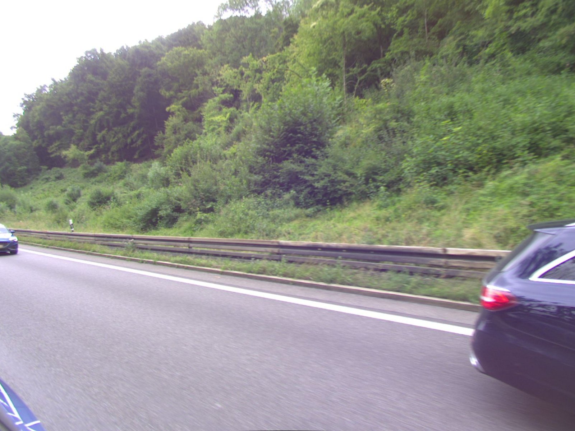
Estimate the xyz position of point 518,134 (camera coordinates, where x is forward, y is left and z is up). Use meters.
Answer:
(9.32, -6.02, 2.06)

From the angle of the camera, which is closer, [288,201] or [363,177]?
[363,177]

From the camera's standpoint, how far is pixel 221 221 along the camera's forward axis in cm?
1487

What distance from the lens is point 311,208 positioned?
1297 cm

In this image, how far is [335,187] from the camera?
12586 millimetres

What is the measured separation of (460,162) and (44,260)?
15361mm

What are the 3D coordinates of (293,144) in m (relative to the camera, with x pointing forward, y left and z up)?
(14.78, -0.25, 2.83)

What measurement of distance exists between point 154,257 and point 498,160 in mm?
11003

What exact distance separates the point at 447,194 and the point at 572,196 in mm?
2487

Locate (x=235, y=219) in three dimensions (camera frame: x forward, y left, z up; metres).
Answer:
(14.79, 2.12, -0.16)

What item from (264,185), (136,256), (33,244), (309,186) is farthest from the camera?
(33,244)

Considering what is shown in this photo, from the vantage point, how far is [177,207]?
67.7ft

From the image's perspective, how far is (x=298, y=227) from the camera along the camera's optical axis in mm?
11978

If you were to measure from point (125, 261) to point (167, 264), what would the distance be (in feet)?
9.60

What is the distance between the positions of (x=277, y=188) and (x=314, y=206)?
101 inches

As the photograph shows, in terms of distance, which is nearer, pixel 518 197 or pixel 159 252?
pixel 518 197

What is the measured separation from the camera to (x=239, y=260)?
9791 mm

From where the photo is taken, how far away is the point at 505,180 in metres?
8.94

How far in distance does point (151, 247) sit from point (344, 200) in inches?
283

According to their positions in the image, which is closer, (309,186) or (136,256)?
(136,256)

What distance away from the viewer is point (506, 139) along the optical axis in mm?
9439

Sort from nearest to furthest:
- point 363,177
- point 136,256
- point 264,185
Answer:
1. point 363,177
2. point 136,256
3. point 264,185

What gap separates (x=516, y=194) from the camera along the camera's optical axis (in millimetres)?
7798
